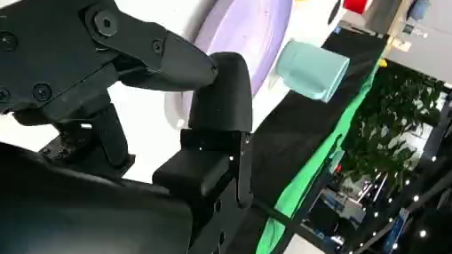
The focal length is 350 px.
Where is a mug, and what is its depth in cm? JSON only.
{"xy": [312, 69], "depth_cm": 53.3}
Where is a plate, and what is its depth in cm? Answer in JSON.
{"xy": [248, 16], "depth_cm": 37.6}
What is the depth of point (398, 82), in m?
3.88
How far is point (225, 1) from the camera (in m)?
0.29
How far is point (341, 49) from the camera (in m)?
1.10
